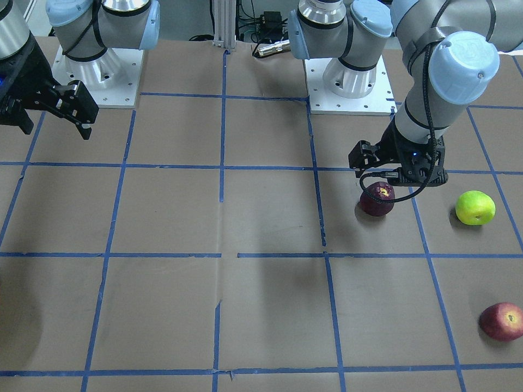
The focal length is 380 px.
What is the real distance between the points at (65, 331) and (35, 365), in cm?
7.5
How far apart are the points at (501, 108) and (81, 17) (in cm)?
117.1
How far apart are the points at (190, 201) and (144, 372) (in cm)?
38.1
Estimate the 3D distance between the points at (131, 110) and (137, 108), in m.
0.016
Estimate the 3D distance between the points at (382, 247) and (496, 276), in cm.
26.0
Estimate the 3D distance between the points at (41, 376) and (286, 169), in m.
0.693
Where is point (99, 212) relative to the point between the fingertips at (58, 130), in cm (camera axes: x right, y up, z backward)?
-5.9, -13.8, -30.7
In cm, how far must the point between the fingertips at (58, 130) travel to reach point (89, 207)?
34.6
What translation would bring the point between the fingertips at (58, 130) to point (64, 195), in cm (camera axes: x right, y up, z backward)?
-14.8, -9.8, -32.1
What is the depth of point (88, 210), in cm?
89.3
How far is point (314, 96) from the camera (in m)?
1.091
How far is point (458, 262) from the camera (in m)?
0.870
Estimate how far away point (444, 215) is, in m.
0.935
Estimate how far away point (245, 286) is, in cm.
82.5
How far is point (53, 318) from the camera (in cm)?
76.9
